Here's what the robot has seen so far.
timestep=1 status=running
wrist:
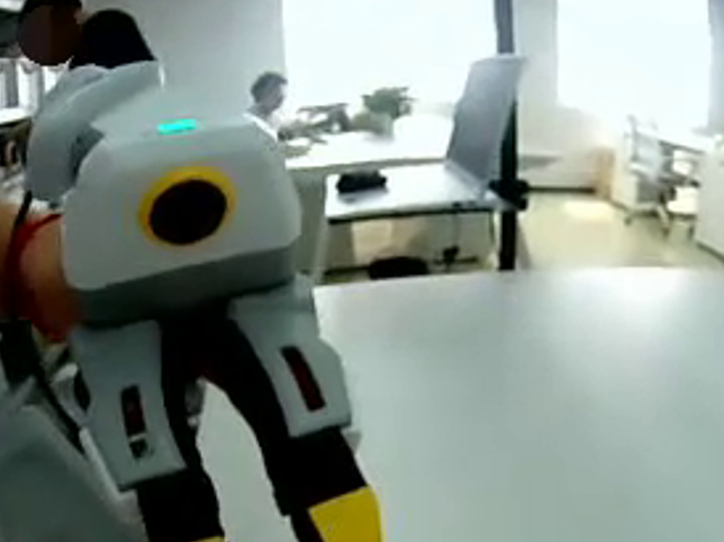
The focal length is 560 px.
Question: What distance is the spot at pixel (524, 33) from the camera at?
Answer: about 4.18 m

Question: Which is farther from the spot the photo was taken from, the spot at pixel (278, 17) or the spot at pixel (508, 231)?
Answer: the spot at pixel (278, 17)

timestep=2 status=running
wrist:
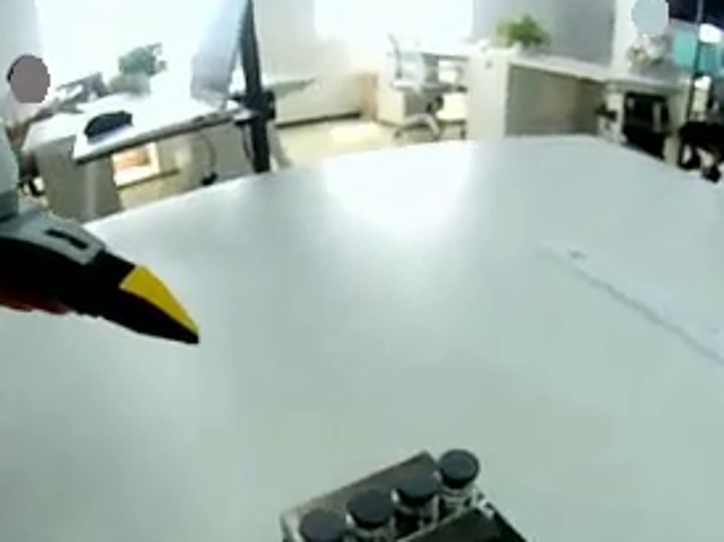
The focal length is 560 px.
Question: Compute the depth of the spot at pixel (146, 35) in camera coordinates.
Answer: about 3.89 m

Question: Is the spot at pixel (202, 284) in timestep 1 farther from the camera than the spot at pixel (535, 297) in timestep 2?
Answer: no

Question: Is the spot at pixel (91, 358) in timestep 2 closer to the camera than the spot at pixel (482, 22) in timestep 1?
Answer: yes

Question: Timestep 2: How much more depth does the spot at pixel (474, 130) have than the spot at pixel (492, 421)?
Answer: about 3.61 m

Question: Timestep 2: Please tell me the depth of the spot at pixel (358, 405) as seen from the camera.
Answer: about 0.36 m

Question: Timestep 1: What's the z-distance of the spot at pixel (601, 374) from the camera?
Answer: about 0.57 m

